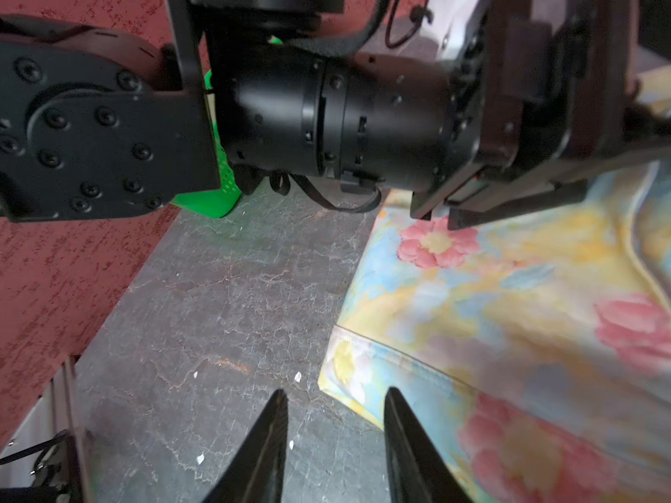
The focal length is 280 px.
<question>What's the distance from my viewpoint to the surface at (379, 359)?
1: 68 mm
2: 159 mm
3: 104 mm</question>
<answer>2</answer>
<question>What's the distance from my viewpoint to the surface at (282, 245)?
1: 565 mm
2: 958 mm
3: 333 mm
4: 196 mm</question>
<answer>3</answer>
<question>What's the distance from my viewpoint to the surface at (111, 346)?
1: 452 mm
2: 227 mm
3: 901 mm
4: 1797 mm</question>
<answer>1</answer>
